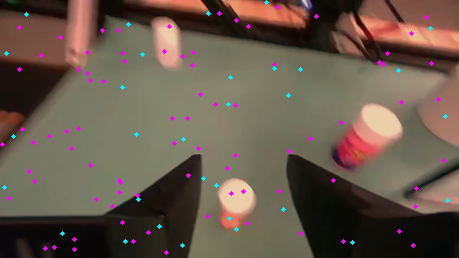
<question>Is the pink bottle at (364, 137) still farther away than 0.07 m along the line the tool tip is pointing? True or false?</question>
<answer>True</answer>
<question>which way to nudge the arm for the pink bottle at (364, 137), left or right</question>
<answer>Right</answer>
